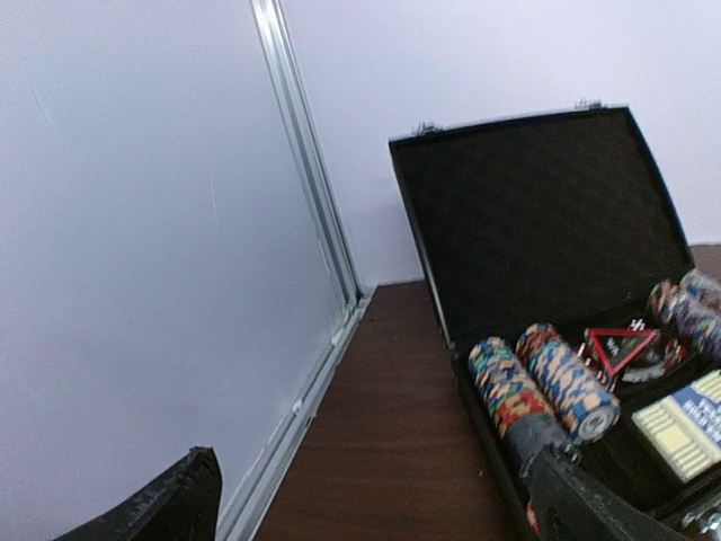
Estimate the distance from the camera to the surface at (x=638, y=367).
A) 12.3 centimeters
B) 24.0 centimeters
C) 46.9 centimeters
B)
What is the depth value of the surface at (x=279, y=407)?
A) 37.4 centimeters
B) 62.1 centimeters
A)
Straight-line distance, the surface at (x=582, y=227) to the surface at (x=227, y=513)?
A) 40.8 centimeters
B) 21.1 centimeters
A)
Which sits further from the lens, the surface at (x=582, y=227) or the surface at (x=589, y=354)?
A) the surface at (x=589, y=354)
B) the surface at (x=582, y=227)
B)
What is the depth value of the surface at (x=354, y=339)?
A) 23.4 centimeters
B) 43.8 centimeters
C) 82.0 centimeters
B)
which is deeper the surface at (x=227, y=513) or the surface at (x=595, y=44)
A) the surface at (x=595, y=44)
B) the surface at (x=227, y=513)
A)
